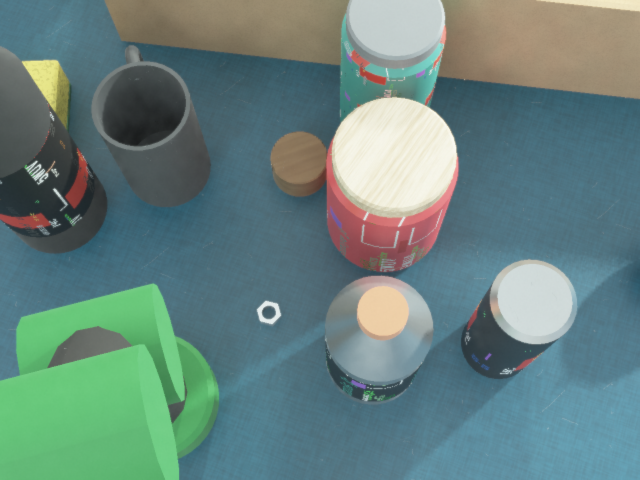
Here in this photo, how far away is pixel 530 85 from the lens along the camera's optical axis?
2.381ft

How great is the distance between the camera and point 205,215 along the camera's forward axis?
695mm

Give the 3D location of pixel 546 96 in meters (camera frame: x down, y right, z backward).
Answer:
(-0.118, 0.186, -0.724)

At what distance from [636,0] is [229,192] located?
1.255ft

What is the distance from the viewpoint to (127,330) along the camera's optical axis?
462 millimetres

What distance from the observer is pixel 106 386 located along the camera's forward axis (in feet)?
1.20

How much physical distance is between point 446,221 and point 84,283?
0.28 m

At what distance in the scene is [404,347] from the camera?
0.54m

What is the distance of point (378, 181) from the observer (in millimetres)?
562

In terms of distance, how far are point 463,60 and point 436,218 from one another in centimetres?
17.2

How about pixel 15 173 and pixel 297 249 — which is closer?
pixel 15 173

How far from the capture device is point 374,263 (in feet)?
2.15

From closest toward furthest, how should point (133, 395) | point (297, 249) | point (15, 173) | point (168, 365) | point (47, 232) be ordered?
point (133, 395) → point (168, 365) → point (15, 173) → point (47, 232) → point (297, 249)

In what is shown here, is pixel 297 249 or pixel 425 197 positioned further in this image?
pixel 297 249

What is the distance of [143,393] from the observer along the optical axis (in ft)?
1.21

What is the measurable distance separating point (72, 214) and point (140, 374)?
0.964 ft

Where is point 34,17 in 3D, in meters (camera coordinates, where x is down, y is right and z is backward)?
(-0.191, -0.245, -0.754)

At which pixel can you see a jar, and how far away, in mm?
(389, 183), 561 mm
